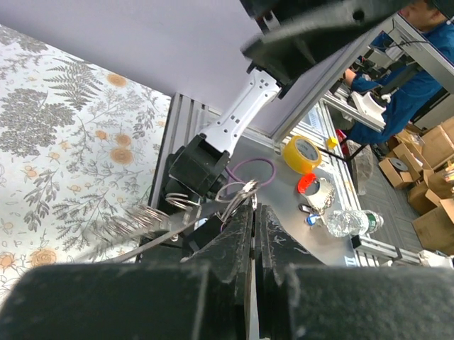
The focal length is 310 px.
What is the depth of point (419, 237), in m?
2.811
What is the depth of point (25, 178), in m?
0.443
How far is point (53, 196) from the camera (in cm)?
45.0
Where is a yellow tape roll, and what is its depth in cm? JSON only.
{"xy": [301, 155], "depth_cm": 81.1}
